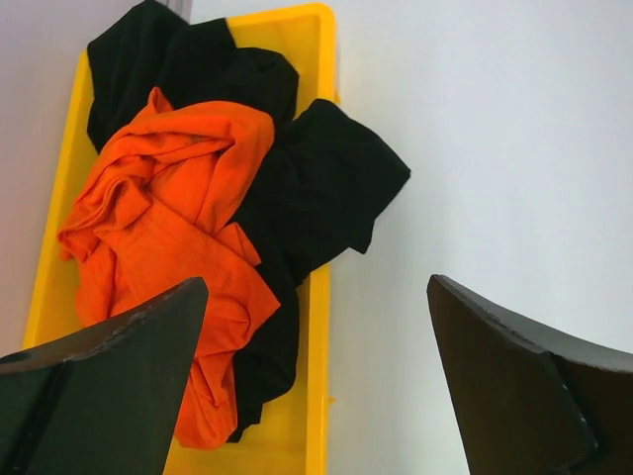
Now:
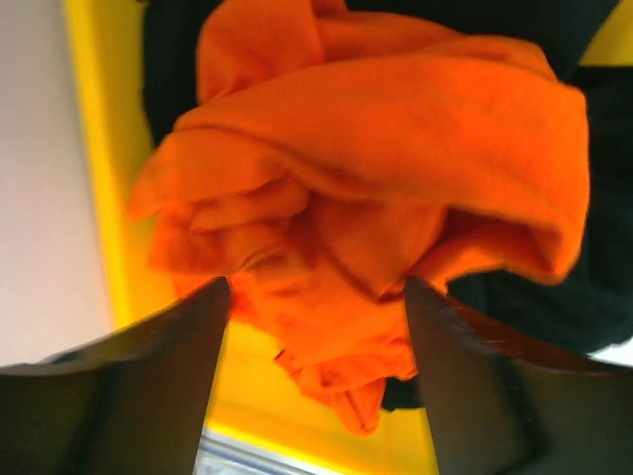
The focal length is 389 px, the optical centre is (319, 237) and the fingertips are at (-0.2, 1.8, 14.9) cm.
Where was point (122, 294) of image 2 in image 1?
[34, 318]
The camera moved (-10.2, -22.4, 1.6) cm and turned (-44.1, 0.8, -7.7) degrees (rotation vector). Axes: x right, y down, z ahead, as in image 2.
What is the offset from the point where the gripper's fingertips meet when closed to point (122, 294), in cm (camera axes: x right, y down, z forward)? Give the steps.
In image 1: (34, 318)
Lens distortion: small
With the camera's turn undone = (34, 318) rotated by (44.1, -0.8, 7.7) degrees = (-22, -64)
Shift in y = -64 − 294 = -358 px
Pixels from centre = -64 − 237 = -301 px
Depth = (focal length × move down − pixels from centre × move ahead) ÷ shift = (389 × (-22.4) − (-301) × 1.6) ÷ (-358) = (-8713.6 − (-481.6)) ÷ (-358) = -8232 ÷ (-358) = 23.0 cm
Right of the camera ≈ -11.8 cm
Down from the camera ≈ 3.4 cm
Offset = (right, down, depth) − fingertips = (-11.8, 3.4, 23.0) − (-0.2, 1.8, 14.9) = (-11.6, 1.6, 8.1) cm
Would closing now pinch that exact spot? no
